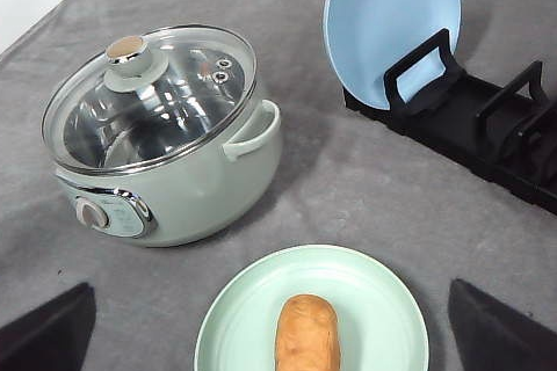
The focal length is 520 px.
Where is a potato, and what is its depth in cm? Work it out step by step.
Position in the image: (306, 344)
Edge pixels: (275, 349), (339, 349)
Size in pixels = 339 - 275 = 64 px
Physical size ≈ 5.1 cm
Depth = focal length * physical size / size in pixels = 520 * 5.1 / 64 = 41.4 cm
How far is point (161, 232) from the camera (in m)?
0.536
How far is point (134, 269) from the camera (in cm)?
57.9
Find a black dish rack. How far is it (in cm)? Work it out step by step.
Position in the image: (515, 139)
Edge pixels: (485, 179), (541, 73)
Size in pixels = sqrt((541 - 485)^2 + (179 - 73)^2) = 120 px
Physical size ≈ 12.8 cm
Depth = focal length * physical size / size in pixels = 520 * 12.8 / 120 = 55.5 cm
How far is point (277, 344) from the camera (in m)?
0.431
